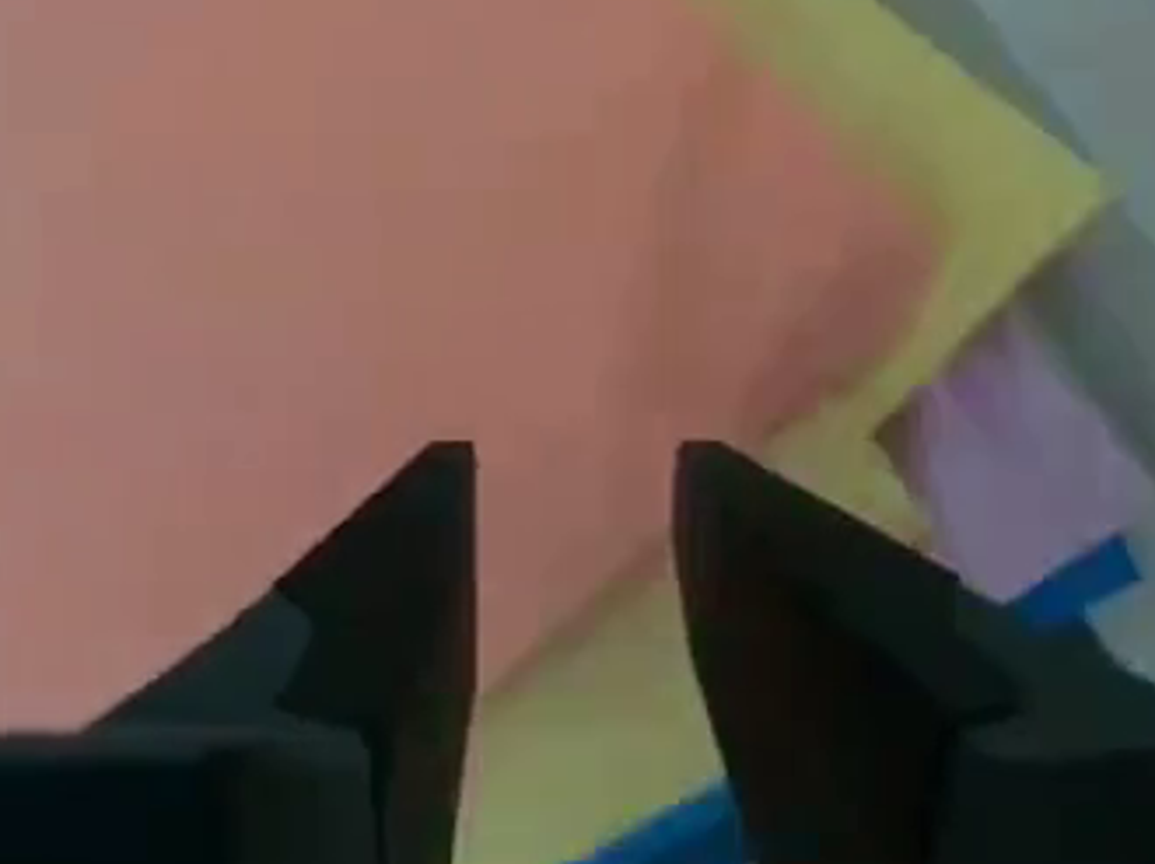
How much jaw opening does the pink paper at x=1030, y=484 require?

0.021 meters

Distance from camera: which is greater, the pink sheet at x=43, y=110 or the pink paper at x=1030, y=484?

the pink sheet

